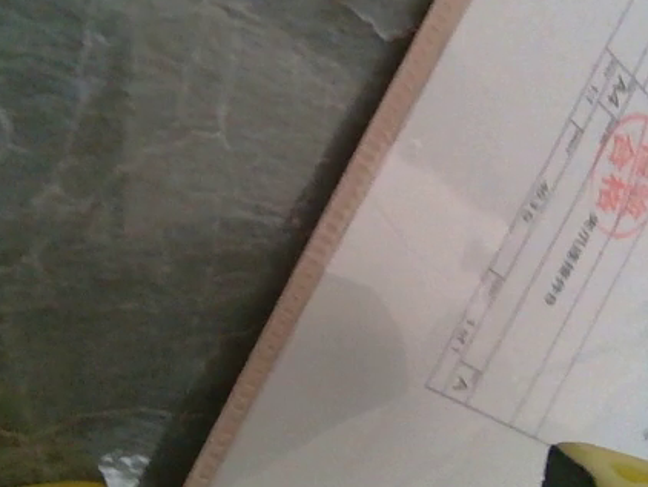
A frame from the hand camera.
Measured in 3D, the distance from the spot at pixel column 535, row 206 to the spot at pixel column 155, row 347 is 7.3 centimetres.
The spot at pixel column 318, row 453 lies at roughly 10.4 centimetres from the camera.
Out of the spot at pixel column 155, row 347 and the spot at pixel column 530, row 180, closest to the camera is the spot at pixel column 155, row 347.
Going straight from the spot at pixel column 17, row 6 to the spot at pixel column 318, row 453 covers 8.1 centimetres.
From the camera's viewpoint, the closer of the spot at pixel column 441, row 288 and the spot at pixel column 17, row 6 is the spot at pixel column 17, row 6.
